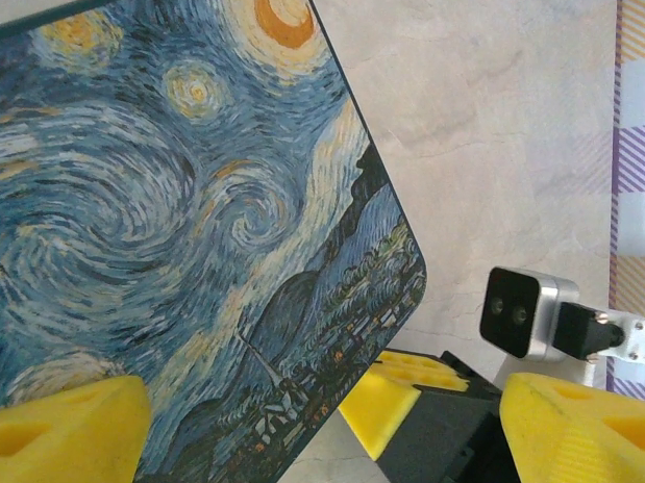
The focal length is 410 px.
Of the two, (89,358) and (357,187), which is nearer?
(89,358)

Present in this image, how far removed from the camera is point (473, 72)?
0.309 m

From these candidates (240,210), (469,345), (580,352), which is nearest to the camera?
(240,210)

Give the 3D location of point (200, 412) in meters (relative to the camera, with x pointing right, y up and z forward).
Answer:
(-0.031, -0.044, 0.104)

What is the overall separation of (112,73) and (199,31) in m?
0.024

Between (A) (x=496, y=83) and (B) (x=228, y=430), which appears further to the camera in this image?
(A) (x=496, y=83)

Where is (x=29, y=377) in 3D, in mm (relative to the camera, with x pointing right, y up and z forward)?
(-58, -27, 80)

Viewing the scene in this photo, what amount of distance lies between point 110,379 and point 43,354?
0.046 feet

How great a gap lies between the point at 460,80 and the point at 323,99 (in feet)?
0.702

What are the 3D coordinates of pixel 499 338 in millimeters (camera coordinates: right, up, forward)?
(91, -50, 210)

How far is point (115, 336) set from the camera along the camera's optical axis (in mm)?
90

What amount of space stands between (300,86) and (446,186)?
198 millimetres

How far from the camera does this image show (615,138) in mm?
569

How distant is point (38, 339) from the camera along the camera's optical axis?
81 mm

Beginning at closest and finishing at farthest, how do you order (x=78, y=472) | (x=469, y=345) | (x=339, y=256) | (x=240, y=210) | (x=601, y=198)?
1. (x=78, y=472)
2. (x=240, y=210)
3. (x=339, y=256)
4. (x=469, y=345)
5. (x=601, y=198)

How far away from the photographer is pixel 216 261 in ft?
0.344

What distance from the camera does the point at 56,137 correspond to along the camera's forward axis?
8.1 cm

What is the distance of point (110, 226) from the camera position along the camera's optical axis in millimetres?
89

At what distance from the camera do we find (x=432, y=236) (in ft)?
0.932

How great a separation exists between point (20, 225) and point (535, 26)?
1.406 feet

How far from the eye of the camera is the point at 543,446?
78mm
